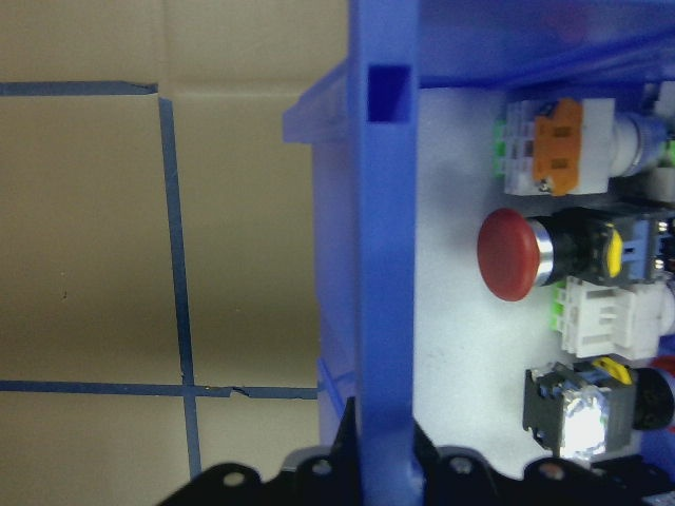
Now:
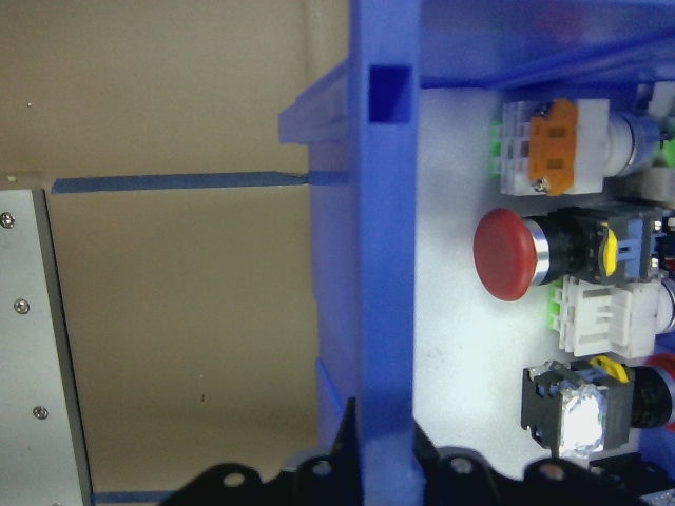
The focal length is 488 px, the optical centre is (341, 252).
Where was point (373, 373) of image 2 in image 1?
moved
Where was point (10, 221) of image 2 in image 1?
out of view
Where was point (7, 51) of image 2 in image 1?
out of view
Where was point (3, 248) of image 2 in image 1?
out of view
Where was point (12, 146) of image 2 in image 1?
out of view
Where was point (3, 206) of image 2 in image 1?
out of view
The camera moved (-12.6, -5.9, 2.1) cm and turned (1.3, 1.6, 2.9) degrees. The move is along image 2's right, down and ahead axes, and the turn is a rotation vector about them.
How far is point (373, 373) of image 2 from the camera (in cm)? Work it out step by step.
Match in image 1: it moved, so can't triangulate
Depth ≈ 10.9 cm
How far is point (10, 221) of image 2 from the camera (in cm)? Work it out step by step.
Match in image 1: out of view, so can't triangulate
Depth ≈ 32.1 cm
